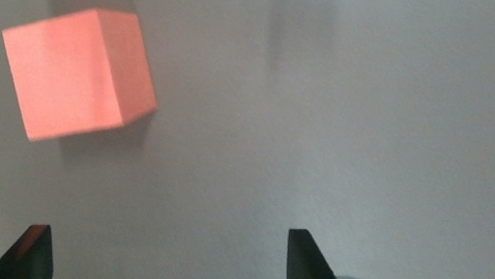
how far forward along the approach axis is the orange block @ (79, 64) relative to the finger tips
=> 5.6 cm
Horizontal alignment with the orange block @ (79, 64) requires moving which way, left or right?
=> Left
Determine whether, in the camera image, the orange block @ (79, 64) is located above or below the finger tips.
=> Above
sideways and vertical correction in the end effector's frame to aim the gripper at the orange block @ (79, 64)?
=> Left by 5.2 cm, up by 7.5 cm
